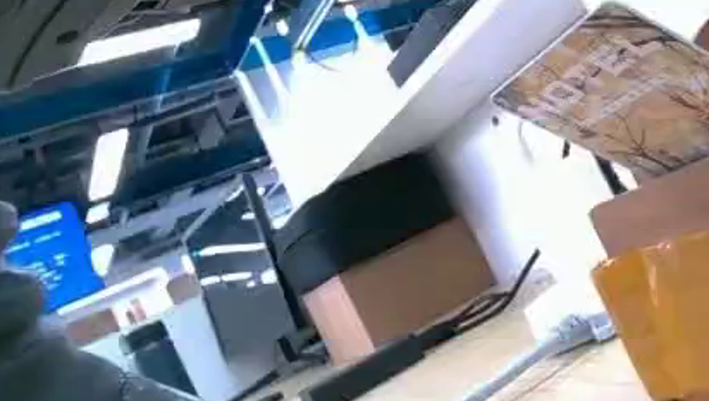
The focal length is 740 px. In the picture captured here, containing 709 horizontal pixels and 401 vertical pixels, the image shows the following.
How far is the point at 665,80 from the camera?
0.441 ft

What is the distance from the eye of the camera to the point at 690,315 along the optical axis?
0.537 feet

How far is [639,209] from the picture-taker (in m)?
0.171

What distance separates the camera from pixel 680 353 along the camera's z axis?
170 mm

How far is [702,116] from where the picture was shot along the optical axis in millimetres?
139

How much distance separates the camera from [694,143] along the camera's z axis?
15.2 cm
